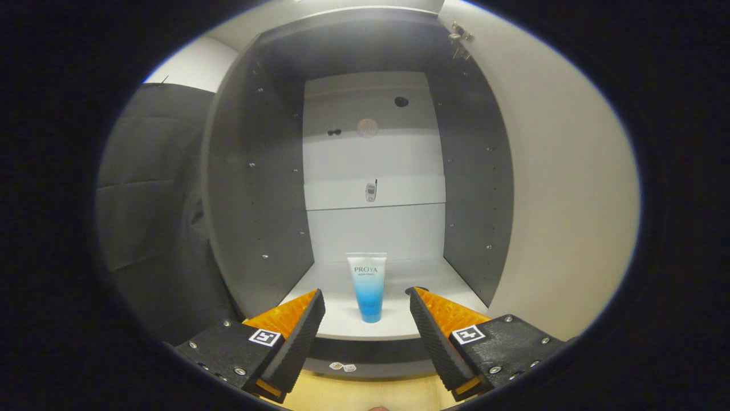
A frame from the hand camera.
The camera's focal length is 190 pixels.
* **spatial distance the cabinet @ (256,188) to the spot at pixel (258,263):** 0.130m
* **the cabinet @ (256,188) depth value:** 0.249m
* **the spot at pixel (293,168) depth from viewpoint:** 0.378m
